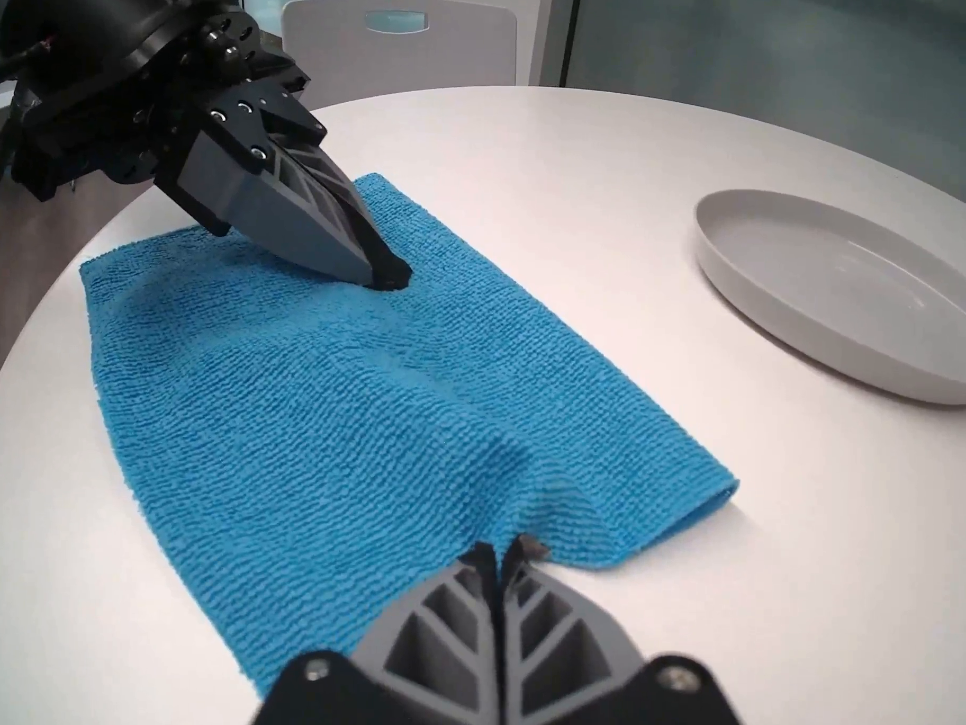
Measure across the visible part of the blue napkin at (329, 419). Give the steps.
Physical size ≈ 14.0 cm
Opposite edges: (133, 492), (572, 331)
Apparent size = √((572 − 133)² + (492 − 331)²) = 468 px
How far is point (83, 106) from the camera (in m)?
0.123
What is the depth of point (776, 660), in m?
0.114
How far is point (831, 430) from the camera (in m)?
0.177
